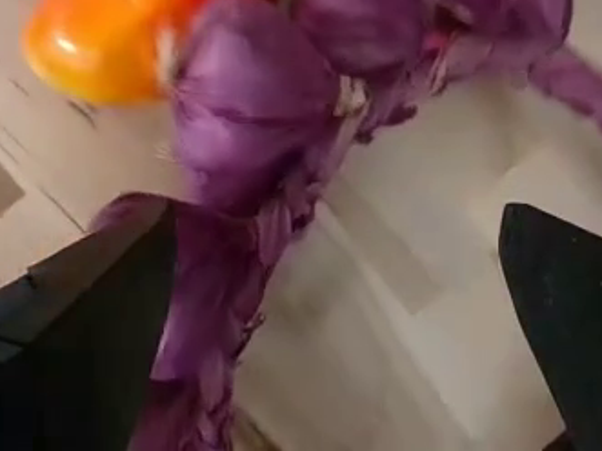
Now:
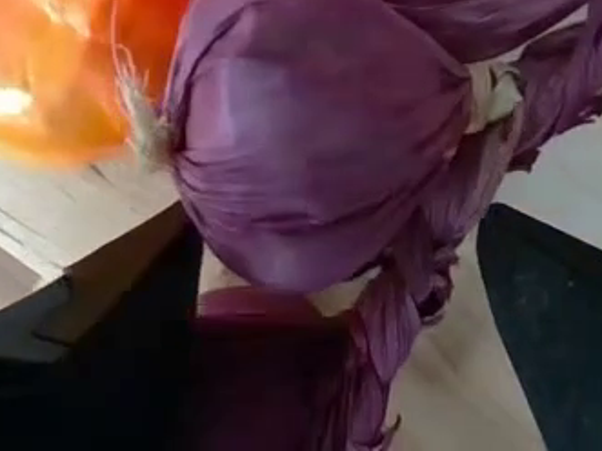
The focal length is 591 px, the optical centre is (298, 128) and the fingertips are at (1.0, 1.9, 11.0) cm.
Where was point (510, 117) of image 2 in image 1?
[358, 110]
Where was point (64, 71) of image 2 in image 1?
[123, 33]
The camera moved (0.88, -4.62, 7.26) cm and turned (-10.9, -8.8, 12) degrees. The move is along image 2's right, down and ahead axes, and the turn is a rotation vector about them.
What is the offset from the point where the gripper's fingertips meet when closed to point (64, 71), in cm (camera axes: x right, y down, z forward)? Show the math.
Match in image 1: (123, 33)
Lens distortion: small
With the camera's turn undone = (123, 33) rotated by (10.9, 8.8, -12) degrees = (185, -51)
Shift in y = -51 − 71 = -122 px
Pixels from centre = -51 − 128 = -179 px
Depth = (focal length × move down − pixels from centre × move ahead) / shift = (591 × (-4.62) − (-179) × 7.26) / (-122) = (-2730.42 − (-1299.54)) / (-122) = -1430.88 / (-122) = 11.7 cm
Right of the camera = (x − centre x) × depth / focal length = (64 − 298) × 11.7 / 591 = -4.6 cm
Down from the camera = (y − centre y) × depth / focal length = (71 − 128) × 11.7 / 591 = -1.1 cm
From the fingertips = (right, down, depth) − fingertips = (-4.6, -1.1, 11.7) − (1.0, 1.9, 11.0) = (-5.6, -3.0, 0.7) cm
Between the fingers? no
